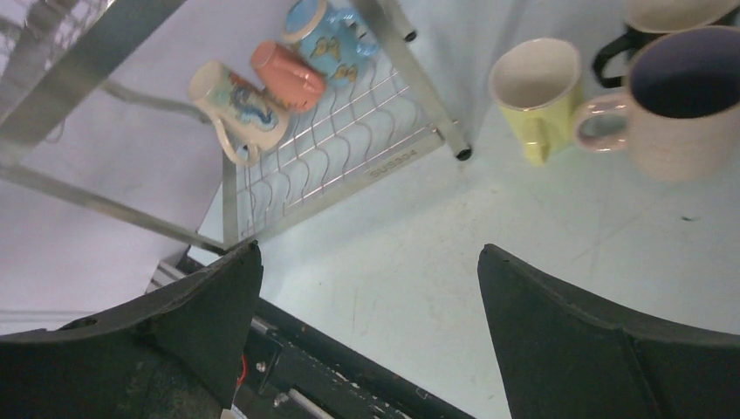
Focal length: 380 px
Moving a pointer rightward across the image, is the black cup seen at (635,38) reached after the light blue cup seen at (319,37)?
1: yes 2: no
1
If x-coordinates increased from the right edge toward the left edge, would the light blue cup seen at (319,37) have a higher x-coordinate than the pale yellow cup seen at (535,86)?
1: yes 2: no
1
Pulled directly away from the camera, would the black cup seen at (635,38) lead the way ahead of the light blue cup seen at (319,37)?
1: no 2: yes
1
